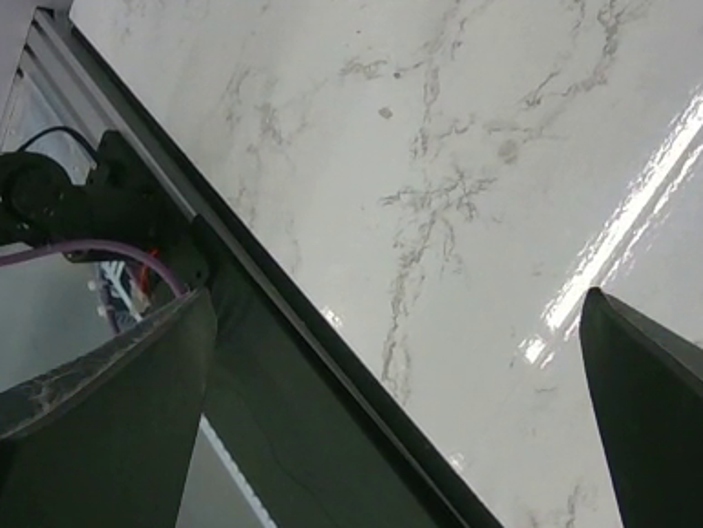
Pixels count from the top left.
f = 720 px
Which is closer to where the photo was taken from, the surface at (428, 490) or the surface at (696, 421)? Answer: surface at (696, 421)
Say the depth of the surface at (408, 28). (Unit: centimetres) Answer: 42.4
i need the depth for the surface at (453, 50)
(Unit: centimetres) Answer: 40.3
Is the surface at (515, 33) at a shallower depth than the surface at (661, 426)? Reply YES or NO. Answer: NO
